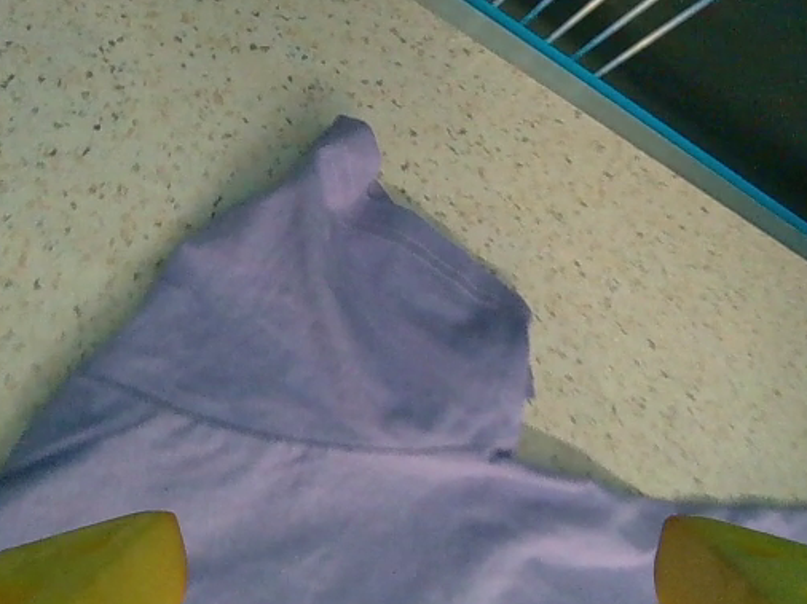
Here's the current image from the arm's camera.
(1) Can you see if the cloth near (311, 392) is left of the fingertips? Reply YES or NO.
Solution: YES
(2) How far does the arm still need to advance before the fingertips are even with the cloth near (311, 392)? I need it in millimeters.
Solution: The forward offset of the cloth near (311, 392) from the gripper's fingertips along the gripper's pointing direction is 142 mm.
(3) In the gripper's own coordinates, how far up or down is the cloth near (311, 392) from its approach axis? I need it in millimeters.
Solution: The gripper's vertical error to the cloth near (311, 392), expressed in its own frame, is 67 mm down.
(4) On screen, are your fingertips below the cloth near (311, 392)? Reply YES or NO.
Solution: YES.
